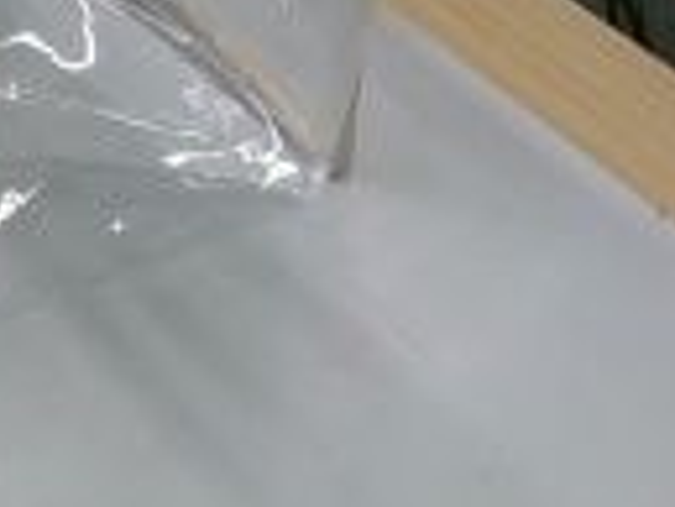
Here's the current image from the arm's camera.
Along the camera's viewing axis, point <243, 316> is 36.9 centimeters out.
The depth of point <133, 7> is 44.8 centimeters.
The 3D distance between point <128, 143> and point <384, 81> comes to 10.7 centimeters.
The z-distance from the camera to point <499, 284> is 39.5 centimeters.
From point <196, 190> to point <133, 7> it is 9.6 centimeters.
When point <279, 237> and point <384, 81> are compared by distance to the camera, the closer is point <279, 237>.
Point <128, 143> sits 41.0 centimeters from the camera.
